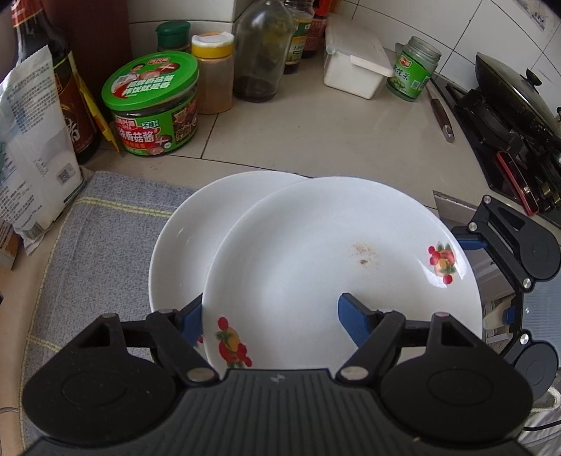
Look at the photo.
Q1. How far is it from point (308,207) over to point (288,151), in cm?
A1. ~14.5cm

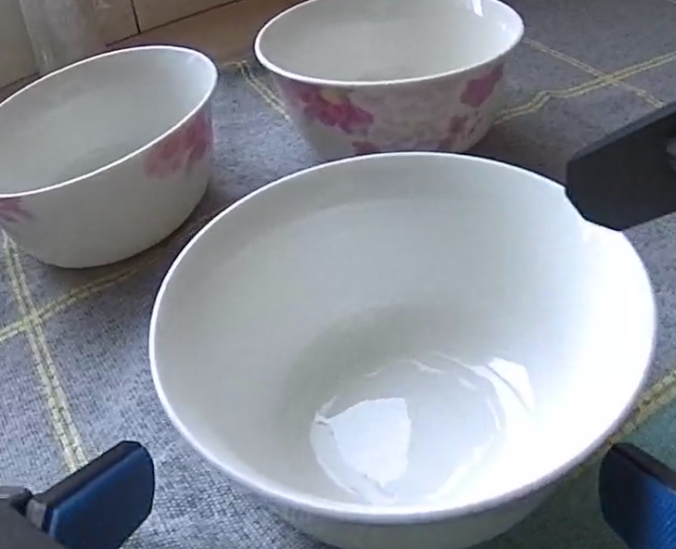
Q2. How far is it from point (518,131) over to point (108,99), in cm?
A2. ~18.7cm

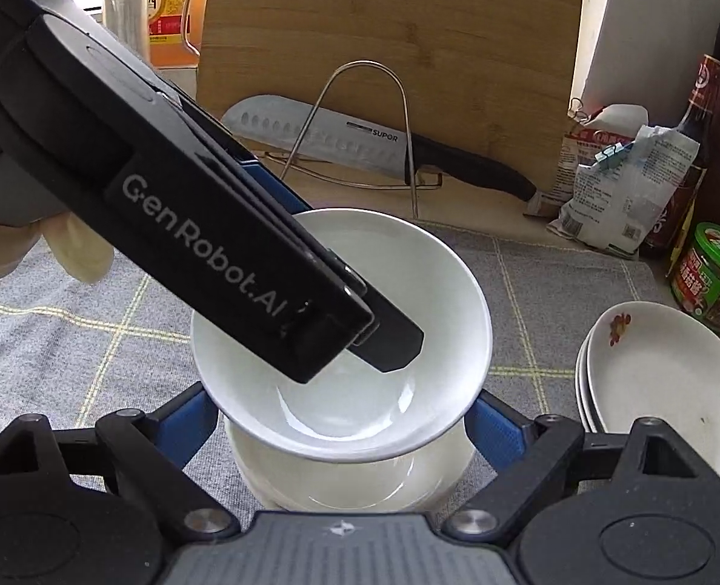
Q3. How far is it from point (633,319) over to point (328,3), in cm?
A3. ~37.0cm

